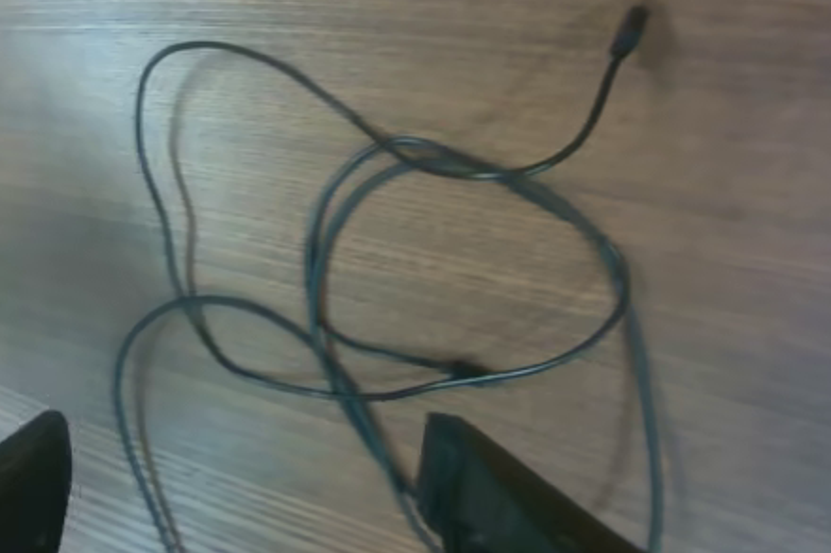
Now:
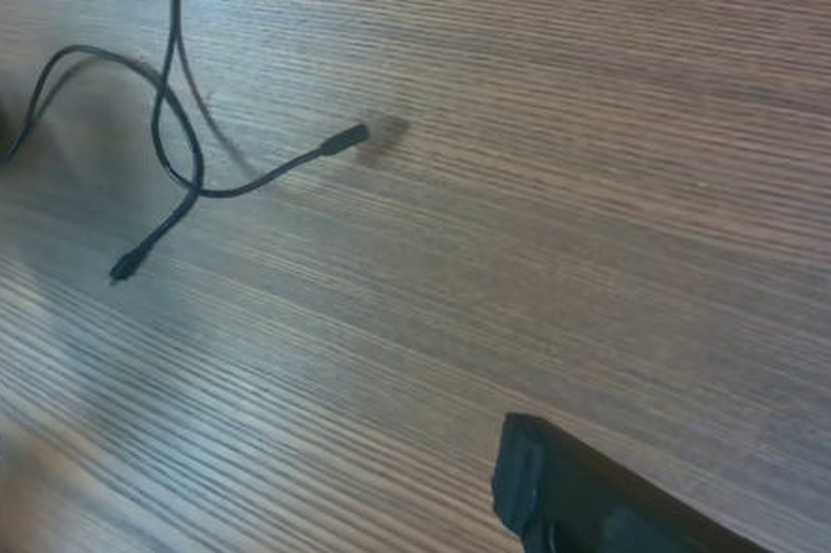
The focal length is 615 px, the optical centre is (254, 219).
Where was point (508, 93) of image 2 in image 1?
[379, 190]
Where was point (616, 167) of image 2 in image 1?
[471, 248]
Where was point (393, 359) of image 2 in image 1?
[307, 430]
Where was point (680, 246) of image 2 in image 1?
[528, 311]
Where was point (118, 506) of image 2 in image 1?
out of view
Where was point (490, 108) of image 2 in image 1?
[365, 204]
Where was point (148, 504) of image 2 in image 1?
out of view
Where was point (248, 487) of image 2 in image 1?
out of view
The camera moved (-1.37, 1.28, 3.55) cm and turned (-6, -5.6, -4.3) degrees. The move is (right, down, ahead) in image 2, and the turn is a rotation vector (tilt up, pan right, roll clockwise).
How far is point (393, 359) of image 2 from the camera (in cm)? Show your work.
In image 1: (307, 430)
Lens distortion: small
With the camera's turn undone = (307, 430) rotated by (6, 5.6, 4.3) degrees = (352, 368)
Parallax in x = 352 - 393 = -41 px
Pixels from centre = 352 - 254 = 98 px
Depth = (focal length × move right - pixels from centre × move ahead) / parallax = (615 × (-1.37) - 98 × 3.55) / (-41) = (-842.55 - 347.9) / (-41) = -1190.45 / (-41) = 29.0 cm
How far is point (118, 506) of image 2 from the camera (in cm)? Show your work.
In image 1: out of view, so can't triangulate
Estimated depth ≈ 38.4 cm
